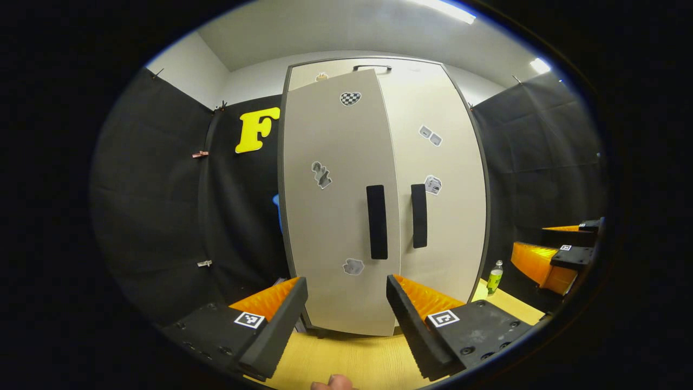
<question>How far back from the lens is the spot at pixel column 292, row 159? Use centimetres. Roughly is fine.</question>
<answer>37 centimetres.</answer>
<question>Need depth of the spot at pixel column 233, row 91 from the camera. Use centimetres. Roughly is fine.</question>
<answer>I'd say 86 centimetres.</answer>
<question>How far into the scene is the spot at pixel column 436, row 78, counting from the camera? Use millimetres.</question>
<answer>Depth: 339 millimetres.</answer>
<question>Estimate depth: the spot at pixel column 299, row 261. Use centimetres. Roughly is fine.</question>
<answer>About 37 centimetres from the camera.</answer>
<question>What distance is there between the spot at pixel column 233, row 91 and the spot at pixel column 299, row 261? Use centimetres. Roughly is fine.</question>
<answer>Approximately 143 centimetres.</answer>
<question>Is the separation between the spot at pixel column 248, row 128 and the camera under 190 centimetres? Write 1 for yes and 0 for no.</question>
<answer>1</answer>
